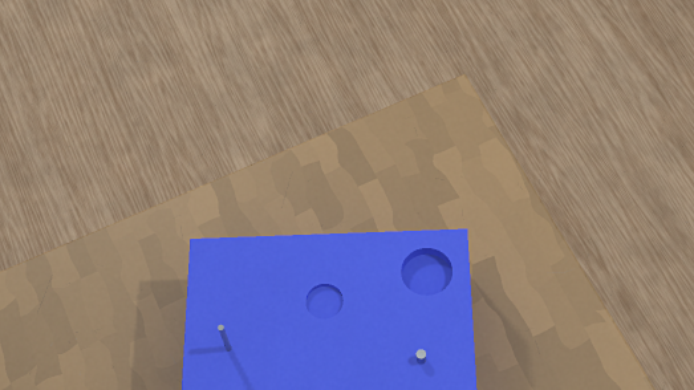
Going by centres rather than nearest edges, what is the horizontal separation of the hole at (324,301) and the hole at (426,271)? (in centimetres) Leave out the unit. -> 7.7
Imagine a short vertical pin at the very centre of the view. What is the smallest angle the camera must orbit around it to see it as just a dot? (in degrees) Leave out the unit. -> 28
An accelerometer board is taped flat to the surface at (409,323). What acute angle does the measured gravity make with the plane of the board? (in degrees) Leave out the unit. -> 90
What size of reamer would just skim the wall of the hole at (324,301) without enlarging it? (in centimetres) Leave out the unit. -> 2.7
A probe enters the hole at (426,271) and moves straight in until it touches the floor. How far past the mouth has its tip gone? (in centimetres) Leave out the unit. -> 1.1
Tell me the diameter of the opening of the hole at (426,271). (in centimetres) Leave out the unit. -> 3.8
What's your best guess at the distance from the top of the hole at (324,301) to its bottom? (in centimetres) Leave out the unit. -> 0.4
